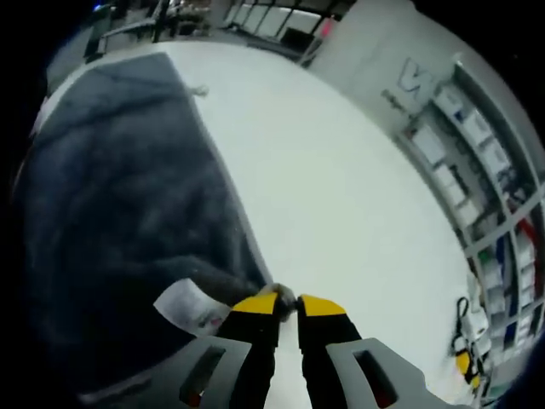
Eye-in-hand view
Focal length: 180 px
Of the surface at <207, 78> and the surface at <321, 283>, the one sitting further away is the surface at <207, 78>.
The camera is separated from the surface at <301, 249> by 7.0in.
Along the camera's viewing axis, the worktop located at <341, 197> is 9.9in out.
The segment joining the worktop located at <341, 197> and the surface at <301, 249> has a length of 4.5in.
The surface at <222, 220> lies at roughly 6.1in from the camera.
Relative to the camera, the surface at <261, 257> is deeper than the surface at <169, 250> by 1.4in.
